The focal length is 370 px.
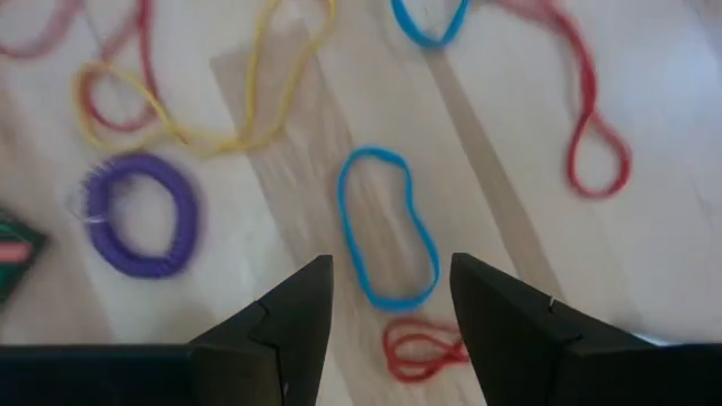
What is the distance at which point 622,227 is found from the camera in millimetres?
163

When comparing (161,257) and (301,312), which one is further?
(161,257)

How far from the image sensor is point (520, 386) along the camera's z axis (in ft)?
0.229

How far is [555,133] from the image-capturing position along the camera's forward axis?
16.3 cm

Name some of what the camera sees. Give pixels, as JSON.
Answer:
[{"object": "yellow band", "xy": [251, 85]}, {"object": "purple coil band", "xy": [139, 214]}]

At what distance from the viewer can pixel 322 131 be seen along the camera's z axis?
6.42 inches

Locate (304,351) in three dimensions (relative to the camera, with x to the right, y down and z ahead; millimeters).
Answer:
(-11, 28, 71)

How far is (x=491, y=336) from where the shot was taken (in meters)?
0.081

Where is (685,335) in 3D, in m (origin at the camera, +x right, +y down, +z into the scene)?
(0.145, 0.058, 0.163)

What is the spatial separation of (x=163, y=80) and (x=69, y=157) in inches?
2.16

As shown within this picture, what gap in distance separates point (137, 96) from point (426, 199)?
5.44 inches

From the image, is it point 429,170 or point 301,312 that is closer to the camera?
point 301,312

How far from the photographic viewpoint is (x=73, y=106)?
16.3 cm

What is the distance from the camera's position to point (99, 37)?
163 mm

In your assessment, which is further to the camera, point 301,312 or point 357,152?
point 357,152

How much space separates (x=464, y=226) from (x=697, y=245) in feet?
0.348

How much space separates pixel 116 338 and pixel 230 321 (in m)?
0.137

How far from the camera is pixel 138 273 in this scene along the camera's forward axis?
0.159m
